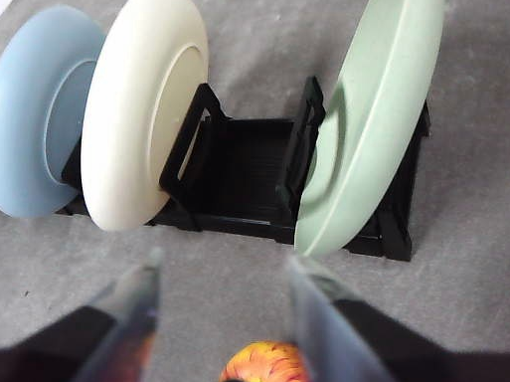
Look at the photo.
[request] What's the fingertip-to-target distance if the target is the apple @ (272, 378) (millimetres)? Answer in a sentence.
[reply] From the end effector fingertips to the apple @ (272, 378) it is 145 mm.
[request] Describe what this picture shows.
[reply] A black rack holding pastel-coloured dishes stands on a grey surface, with a red and yellow object and blurry gripper fingers at the bottom.
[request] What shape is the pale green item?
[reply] Round and flat, like a disc
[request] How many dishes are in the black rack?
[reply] There are three dishes in the rack.
